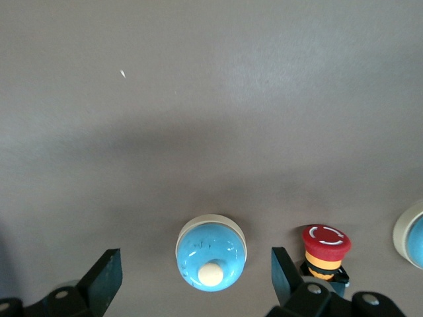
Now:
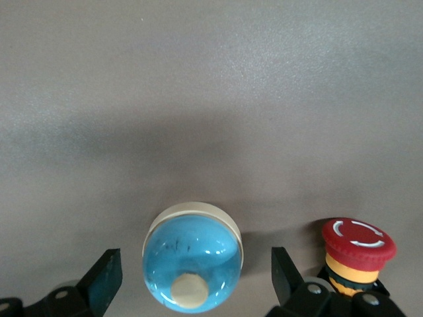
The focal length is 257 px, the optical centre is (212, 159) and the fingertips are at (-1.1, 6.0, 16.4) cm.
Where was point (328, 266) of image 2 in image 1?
[306, 259]
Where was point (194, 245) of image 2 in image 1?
[213, 244]
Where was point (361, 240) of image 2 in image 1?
[328, 240]
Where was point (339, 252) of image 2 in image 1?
[313, 249]
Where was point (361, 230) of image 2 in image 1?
[328, 233]
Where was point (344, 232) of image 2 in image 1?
[316, 235]
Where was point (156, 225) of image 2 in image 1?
[185, 230]
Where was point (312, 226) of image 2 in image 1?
[296, 231]
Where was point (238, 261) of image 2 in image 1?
[243, 256]
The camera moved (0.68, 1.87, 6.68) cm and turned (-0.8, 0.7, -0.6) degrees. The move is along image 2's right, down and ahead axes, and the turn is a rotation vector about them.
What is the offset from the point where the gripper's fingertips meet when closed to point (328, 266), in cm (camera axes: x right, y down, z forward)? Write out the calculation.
In image 1: (306, 259)
Lens distortion: small
Without the rotation = (306, 259) rotated by (0.8, -0.7, 0.6) degrees = (301, 255)
Disparity in x = 301 − 328 = -27 px
Pixels from centre = 301 − 212 = 89 px
Depth = (focal length × move right − pixels from centre × move ahead) / disparity = (257 × 0.68 − 89 × 6.68) / (-27) = (174.76 − 594.52) / (-27) = -419.76 / (-27) = 15.5 cm
Right of the camera = (x − centre x) × depth / focal length = (328 − 212) × 15.5 / 257 = 7.0 cm
Down from the camera = (y − centre y) × depth / focal length = (266 − 159) × 15.5 / 257 = 6.5 cm
From the fingertips = (right, down, depth) − fingertips = (7.0, 6.5, 15.5) − (-1.1, 6.0, 16.4) = (8.1, 0.5, -0.9) cm
Would closing now pinch that exact spot? no
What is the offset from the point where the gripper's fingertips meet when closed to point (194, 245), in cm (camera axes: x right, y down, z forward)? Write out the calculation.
In image 1: (213, 244)
Lens distortion: small
Without the rotation = (213, 244) rotated by (0.8, -0.7, 0.6) degrees = (209, 240)
Disparity in x = 209 − 194 = 15 px
Pixels from centre = 209 − 212 = -3 px
Depth = (focal length × move right − pixels from centre × move ahead) / disparity = (257 × 0.68 − (-3) × 6.68) / 15 = (174.76 − (-20.04)) / 15 = 194.8 / 15 = 13.0 cm
Right of the camera = (x − centre x) × depth / focal length = (194 − 212) × 13.0 / 257 = -0.9 cm
Down from the camera = (y − centre y) × depth / focal length = (245 − 159) × 13.0 / 257 = 4.4 cm
From the fingertips = (right, down, depth) − fingertips = (-0.9, 4.4, 13.0) − (-1.1, 6.0, 16.4) = (0.2, -1.6, -3.4) cm
Would closing now pinch that exact spot? no
